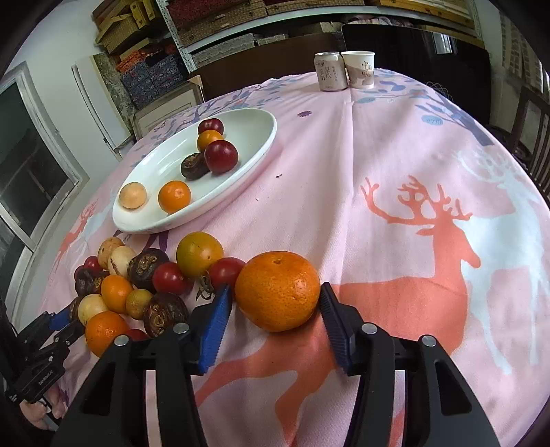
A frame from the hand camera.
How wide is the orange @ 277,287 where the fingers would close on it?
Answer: Somewhere near 43 millimetres.
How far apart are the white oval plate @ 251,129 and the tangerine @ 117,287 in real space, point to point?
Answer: Estimated: 260 millimetres.
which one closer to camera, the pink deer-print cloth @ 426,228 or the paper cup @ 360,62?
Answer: The pink deer-print cloth.
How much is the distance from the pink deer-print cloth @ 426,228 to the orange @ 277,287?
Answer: About 117 millimetres apart.
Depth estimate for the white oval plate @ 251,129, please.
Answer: Around 276 millimetres.
